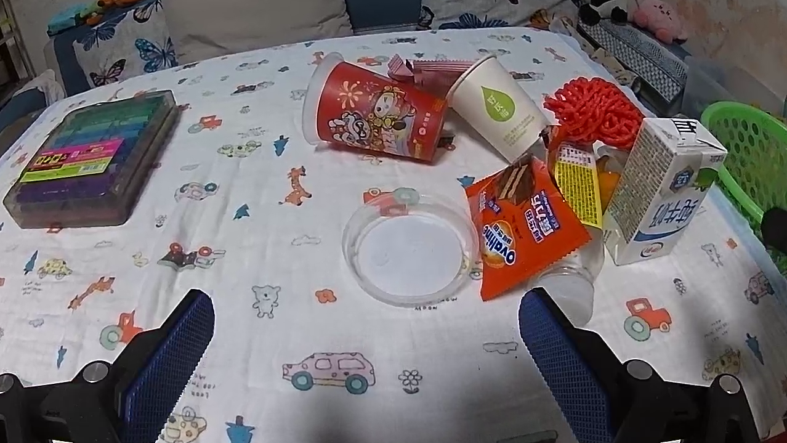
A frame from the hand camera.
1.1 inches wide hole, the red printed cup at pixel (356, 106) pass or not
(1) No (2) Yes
(1)
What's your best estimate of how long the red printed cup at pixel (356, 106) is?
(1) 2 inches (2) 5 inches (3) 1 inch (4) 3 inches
(2)
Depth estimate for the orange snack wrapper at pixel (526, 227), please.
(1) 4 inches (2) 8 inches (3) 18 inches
(2)
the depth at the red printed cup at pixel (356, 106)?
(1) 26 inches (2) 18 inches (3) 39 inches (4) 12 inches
(4)
